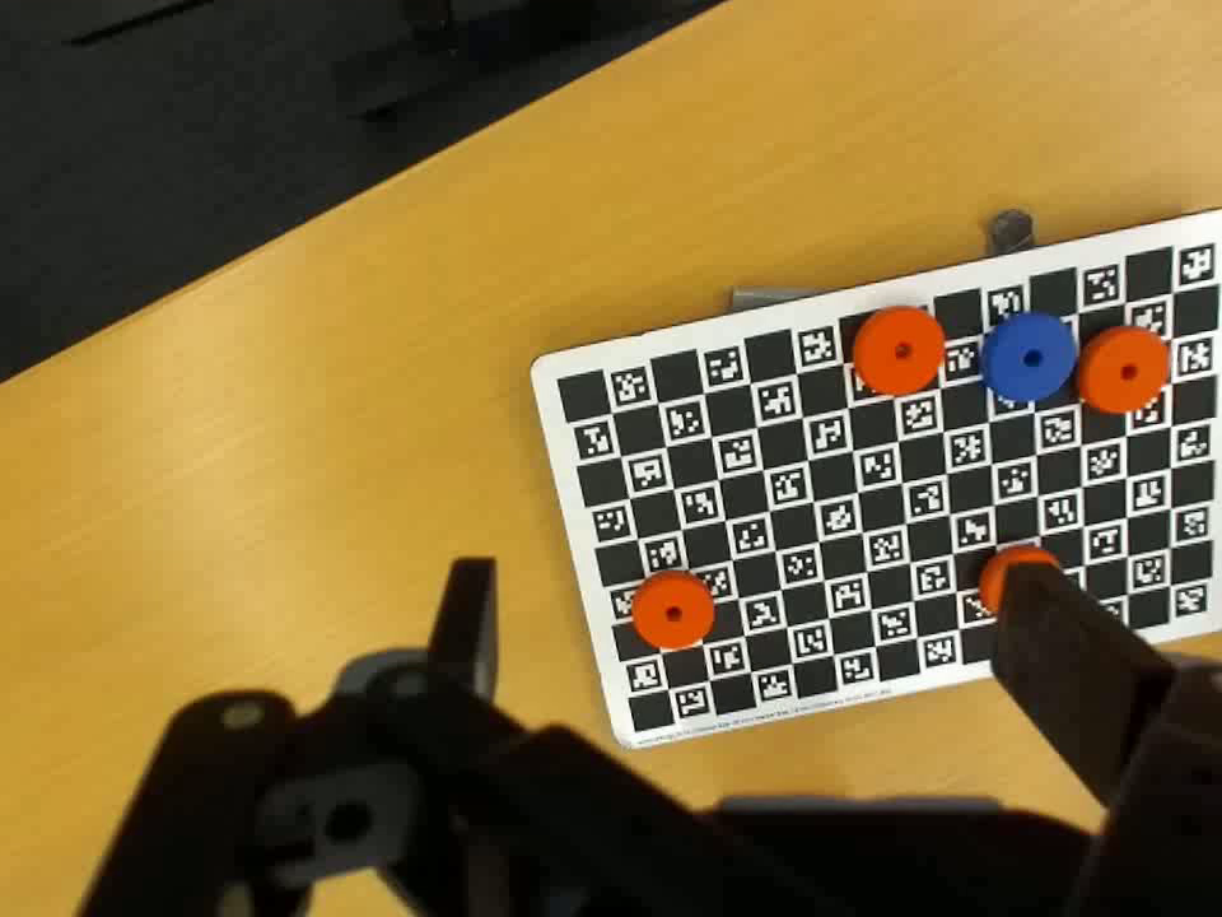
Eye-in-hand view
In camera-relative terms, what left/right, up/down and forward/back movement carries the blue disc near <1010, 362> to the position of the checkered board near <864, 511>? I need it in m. 0.051 m to the left, 0.063 m down and 0.030 m forward
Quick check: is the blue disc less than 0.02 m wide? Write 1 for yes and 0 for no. 0
